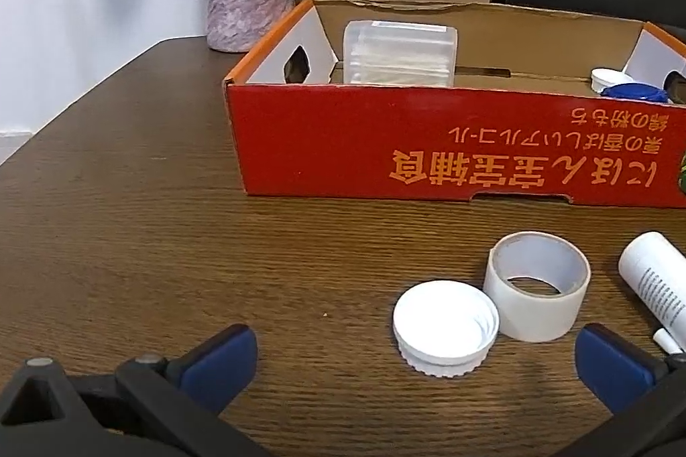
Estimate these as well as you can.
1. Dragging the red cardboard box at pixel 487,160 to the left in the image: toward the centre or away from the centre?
toward the centre
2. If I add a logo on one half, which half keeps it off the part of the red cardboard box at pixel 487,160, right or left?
left
